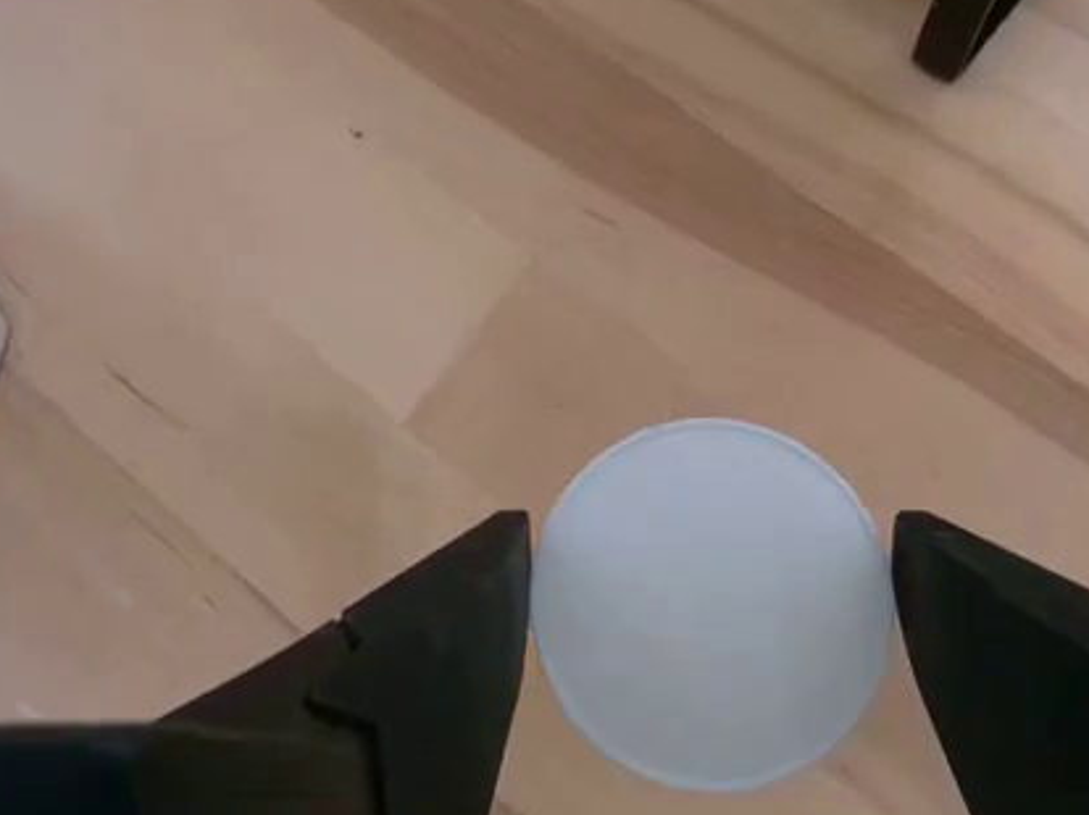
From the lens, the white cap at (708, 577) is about 10.6 cm away.
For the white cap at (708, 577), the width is 4.4 cm.
